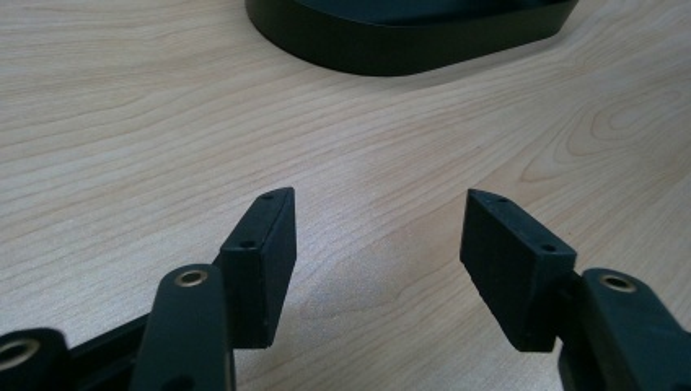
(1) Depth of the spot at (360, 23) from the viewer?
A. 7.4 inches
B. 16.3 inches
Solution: A.
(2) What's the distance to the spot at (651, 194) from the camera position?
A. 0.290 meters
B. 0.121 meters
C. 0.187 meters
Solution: C.
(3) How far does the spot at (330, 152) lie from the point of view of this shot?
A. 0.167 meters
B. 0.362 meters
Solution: A.
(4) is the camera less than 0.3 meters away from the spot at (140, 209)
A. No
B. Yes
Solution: B.
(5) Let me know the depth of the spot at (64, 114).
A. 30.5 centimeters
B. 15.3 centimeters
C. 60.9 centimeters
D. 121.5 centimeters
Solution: B.
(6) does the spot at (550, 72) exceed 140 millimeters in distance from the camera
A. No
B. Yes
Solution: B.
